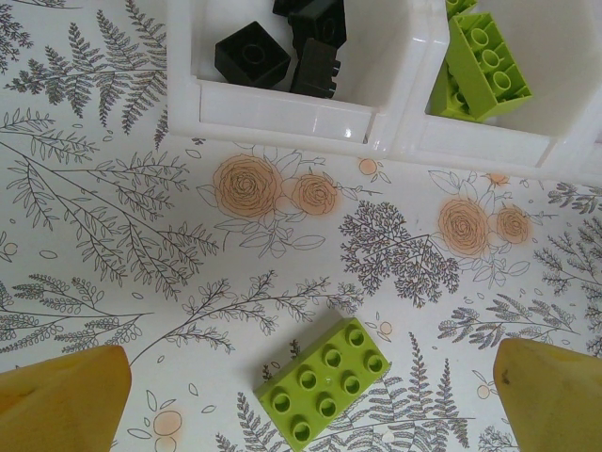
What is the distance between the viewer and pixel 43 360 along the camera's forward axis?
16.9 centimetres

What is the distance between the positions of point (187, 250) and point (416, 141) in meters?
0.141

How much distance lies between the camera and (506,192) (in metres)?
0.266

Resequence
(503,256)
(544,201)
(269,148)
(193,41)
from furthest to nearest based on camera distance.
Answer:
(544,201) → (503,256) → (269,148) → (193,41)

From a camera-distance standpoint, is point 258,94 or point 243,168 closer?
point 258,94

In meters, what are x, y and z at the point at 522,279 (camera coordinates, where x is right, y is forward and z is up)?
(0.150, 0.250, -0.036)

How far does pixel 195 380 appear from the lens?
0.601 feet

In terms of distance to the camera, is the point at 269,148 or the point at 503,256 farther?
the point at 503,256

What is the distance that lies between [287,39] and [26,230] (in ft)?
0.632

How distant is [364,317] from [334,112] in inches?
4.60

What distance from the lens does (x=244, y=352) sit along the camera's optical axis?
7.58 inches

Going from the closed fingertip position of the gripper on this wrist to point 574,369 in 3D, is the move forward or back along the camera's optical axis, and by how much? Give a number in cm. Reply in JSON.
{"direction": "back", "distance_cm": 2.1}

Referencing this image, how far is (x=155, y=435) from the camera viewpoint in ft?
0.567

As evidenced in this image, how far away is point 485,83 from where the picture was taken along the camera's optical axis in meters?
0.219

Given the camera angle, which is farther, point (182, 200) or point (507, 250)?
point (507, 250)

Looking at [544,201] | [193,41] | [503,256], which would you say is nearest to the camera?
[193,41]

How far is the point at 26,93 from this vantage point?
197 millimetres

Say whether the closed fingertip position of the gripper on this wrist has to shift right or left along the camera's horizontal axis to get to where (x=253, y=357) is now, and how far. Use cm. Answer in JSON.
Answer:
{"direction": "left", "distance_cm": 2.9}

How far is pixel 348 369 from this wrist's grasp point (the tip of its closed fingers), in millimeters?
100

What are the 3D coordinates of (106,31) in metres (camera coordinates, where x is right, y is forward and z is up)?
(-0.119, 0.218, 0.117)

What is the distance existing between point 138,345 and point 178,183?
0.088 meters

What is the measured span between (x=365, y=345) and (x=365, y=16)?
0.658 feet

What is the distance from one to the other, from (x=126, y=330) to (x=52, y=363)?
107 millimetres

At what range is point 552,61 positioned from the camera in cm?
23.6

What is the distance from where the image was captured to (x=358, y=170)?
239 millimetres

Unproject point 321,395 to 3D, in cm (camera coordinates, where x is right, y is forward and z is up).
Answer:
(0.8, 17.8, -8.2)

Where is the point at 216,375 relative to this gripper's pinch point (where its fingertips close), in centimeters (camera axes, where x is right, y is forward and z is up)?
(-4.6, 9.3, -4.1)
